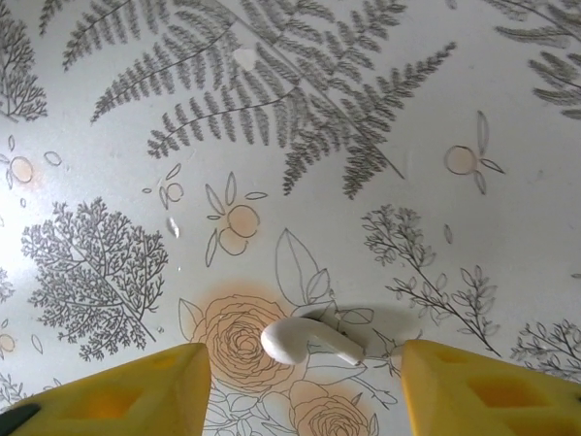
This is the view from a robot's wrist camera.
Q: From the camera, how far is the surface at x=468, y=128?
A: The surface at x=468, y=128 sits 4.0 inches from the camera.
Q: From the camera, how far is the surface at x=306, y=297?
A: The surface at x=306, y=297 sits 4.8 inches from the camera.
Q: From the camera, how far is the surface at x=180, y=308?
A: The surface at x=180, y=308 sits 5.3 inches from the camera.
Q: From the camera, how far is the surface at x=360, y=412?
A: The surface at x=360, y=412 sits 5.1 inches from the camera.
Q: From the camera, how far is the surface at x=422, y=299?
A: The surface at x=422, y=299 sits 4.5 inches from the camera.
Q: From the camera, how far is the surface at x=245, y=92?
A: The surface at x=245, y=92 sits 4.4 inches from the camera.
